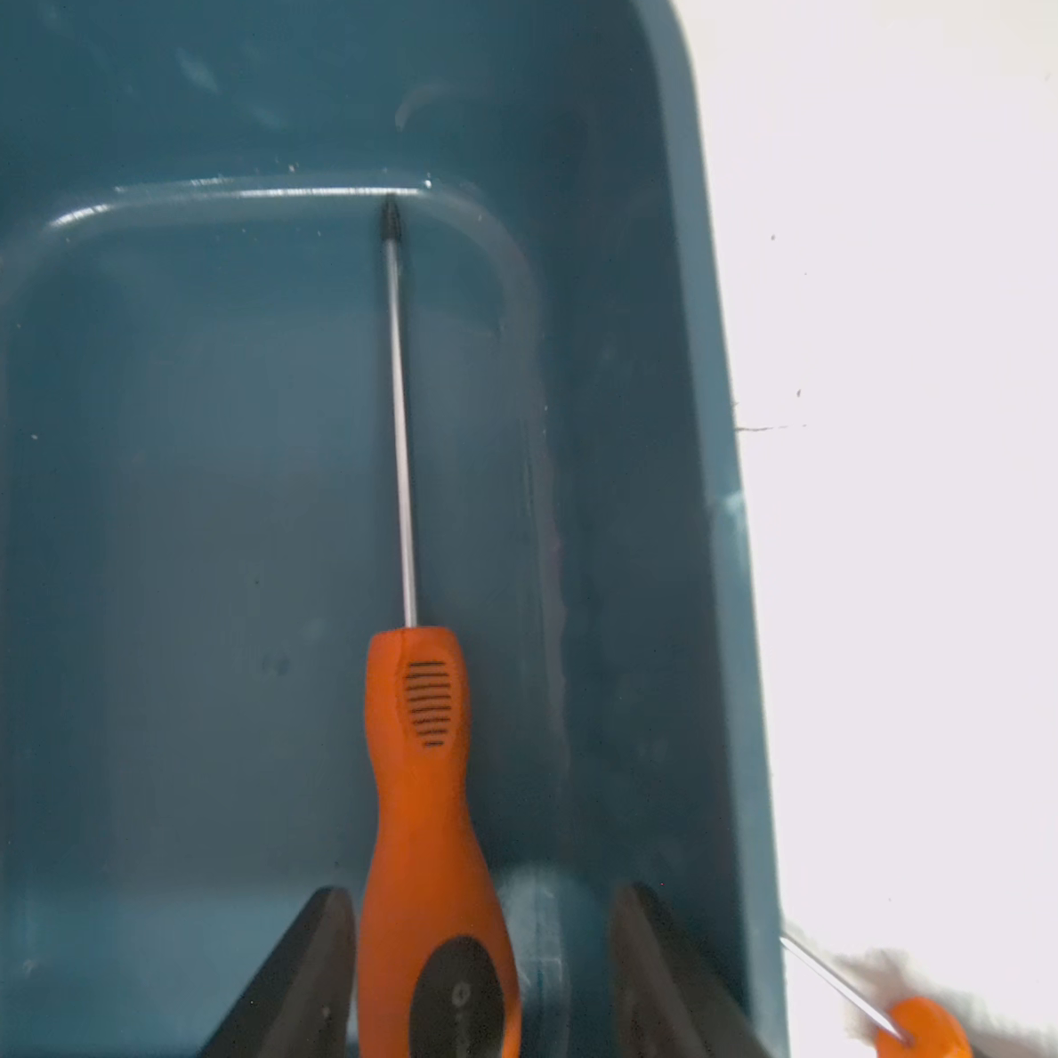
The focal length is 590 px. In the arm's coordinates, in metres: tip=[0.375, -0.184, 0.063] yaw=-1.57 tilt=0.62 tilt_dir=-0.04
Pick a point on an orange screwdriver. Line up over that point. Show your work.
Orange screwdriver: at (416, 778)
Going straight down, the gripper lands at: (446, 894)
Offset right in the picture ≈ -0.005 m
Offset up in the picture ≈ 0.014 m
Picture right, in the arm's axes = (cos(yaw), sin(yaw)) = (cos(-1.57), sin(-1.57)) = (0.001, -1.000)
Picture up, in the arm's axes = (-sin(yaw), cos(yaw)) = (1.000, 0.001)
Move = offset right * picture right + offset up * picture up = -0.005 * (0.001, -1.000) + 0.014 * (1.000, 0.001) = (0.014, 0.005) m
Goal = tip + move = (0.375, -0.184) + (0.014, 0.005) = (0.389, -0.179) m
Length of the move = sqrt(0.014^2 + 0.005^2) = 0.015 m
Lined up before moving (within 0.02 m)? 0.015 < 0.02, so yes
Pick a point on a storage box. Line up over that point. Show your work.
Storage box: at (702, 360)
Going straight down, the gripper lands at: (446, 894)
Offset right in the picture ≈ 0.036 m
Offset up in the picture ≈ 0.074 m
Picture right, in the arm's axes = (cos(yaw), sin(yaw)) = (cos(-1.57), sin(-1.57)) = (0.001, -1.000)
Picture up, in the arm's axes = (-sin(yaw), cos(yaw)) = (1.000, 0.001)
Move = offset right * picture right + offset up * picture up = 0.036 * (0.001, -1.000) + 0.074 * (1.000, 0.001) = (0.074, -0.036) m
Goal = tip + move = (0.375, -0.184) + (0.074, -0.036) = (0.449, -0.220) m
Length of the move = sqrt(0.074^2 + (-0.036)^2) = 0.082 m
Lined up before moving (within 0.02 m)? 0.082 >= 0.02, so no
